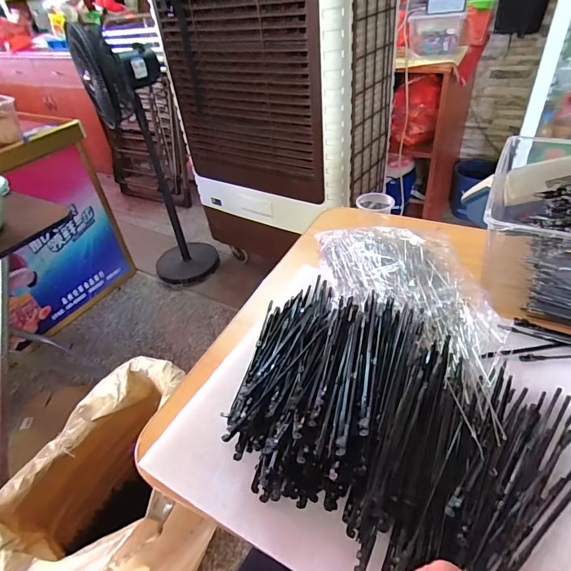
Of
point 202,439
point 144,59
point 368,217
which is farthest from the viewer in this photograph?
point 144,59

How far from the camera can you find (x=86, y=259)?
162.1 cm

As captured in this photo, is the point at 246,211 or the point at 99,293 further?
the point at 99,293

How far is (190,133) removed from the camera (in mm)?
1439

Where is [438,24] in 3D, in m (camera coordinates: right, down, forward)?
(0.554, -0.947, 1.395)

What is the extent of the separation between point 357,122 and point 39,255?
122.5cm

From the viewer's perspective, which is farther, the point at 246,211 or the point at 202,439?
the point at 246,211

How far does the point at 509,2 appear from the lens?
59.34 inches

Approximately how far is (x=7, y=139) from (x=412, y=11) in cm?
153.1

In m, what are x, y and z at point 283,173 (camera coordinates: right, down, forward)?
(-0.006, -0.381, 1.311)

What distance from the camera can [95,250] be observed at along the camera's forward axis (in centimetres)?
165.0

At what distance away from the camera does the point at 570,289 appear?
46.9cm

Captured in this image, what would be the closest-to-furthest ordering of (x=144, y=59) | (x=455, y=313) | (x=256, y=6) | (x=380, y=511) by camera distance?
(x=380, y=511) < (x=455, y=313) < (x=256, y=6) < (x=144, y=59)

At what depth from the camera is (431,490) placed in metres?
0.334

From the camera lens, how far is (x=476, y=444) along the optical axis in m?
0.364

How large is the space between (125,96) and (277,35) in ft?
1.941

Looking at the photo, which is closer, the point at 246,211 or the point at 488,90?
the point at 246,211

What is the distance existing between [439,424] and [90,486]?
0.844m

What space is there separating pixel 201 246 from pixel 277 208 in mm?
663

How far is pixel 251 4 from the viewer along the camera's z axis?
103.5 cm

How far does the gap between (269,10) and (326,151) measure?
391 mm

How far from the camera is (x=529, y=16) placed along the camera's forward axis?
1542 mm

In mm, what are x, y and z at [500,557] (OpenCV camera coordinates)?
(169, 214, 303)
